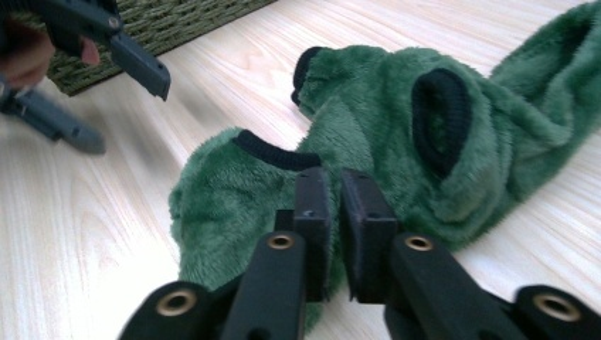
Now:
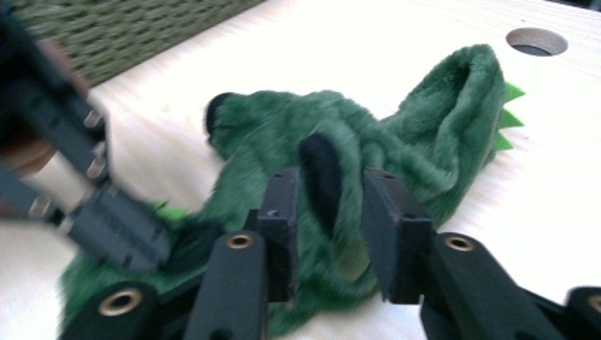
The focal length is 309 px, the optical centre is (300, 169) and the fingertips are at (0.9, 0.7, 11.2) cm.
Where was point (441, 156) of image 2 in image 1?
[553, 112]
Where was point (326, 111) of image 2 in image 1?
[425, 64]
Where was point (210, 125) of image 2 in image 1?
[300, 77]
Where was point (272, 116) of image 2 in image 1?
[365, 70]
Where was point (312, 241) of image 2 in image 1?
[411, 182]
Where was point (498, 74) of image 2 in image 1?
out of view
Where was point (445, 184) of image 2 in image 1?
[558, 139]
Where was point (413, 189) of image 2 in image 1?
[521, 141]
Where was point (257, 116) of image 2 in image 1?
[349, 69]
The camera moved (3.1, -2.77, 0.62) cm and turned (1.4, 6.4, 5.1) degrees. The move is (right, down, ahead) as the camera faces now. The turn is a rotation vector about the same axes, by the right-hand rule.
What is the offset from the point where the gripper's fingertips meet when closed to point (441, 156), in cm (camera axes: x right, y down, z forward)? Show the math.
In image 1: (553, 112)
Lens distortion: small
Corrected for the turn = (553, 112) rotated by (-1.4, -6.4, -5.1) degrees = (494, 105)
Parallax in x = 494 - 441 = 53 px
Pixels from centre = 494 - 300 = 194 px
Depth = (focal length × move right - pixels from centre × move ahead) / parallax = (309 × 3.1 - 194 × 0.62) / 53 = (957.9 - 120.28) / 53 = 837.62 / 53 = 15.8 cm
Right of the camera = (x - centre x) × depth / focal length = (441 - 300) × 15.8 / 309 = 7.2 cm
Down from the camera = (y - centre y) × depth / focal length = (156 - 169) × 15.8 / 309 = -0.7 cm
From the fingertips = (right, down, depth) - fingertips = (7.2, -0.7, 15.8) - (0.9, 0.7, 11.2) = (6.3, -1.4, 4.6) cm
Would closing now pinch that exact spot? no
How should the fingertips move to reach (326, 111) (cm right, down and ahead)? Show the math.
In image 1: (425, 64)
Lens distortion: small
Corrected for the turn = (425, 64) rotated by (-1.4, -6.4, -5.1) degrees = (377, 67)
Parallax in x = 377 - 326 = 51 px
Pixels from centre = 377 - 300 = 77 px
Depth = (focal length × move right - pixels from centre × move ahead) / parallax = (309 × 3.1 - 77 × 0.62) / 51 = (957.9 - 47.74) / 51 = 910.16 / 51 = 17.8 cm
Right of the camera = (x - centre x) × depth / focal length = (326 - 300) × 17.8 / 309 = 1.5 cm
Down from the camera = (y - centre y) × depth / focal length = (111 - 169) × 17.8 / 309 = -3.3 cm
From the fingertips = (right, down, depth) - fingertips = (1.5, -3.3, 17.8) - (0.9, 0.7, 11.2) = (0.6, -4.0, 6.6) cm
Would closing now pinch that exact spot? no
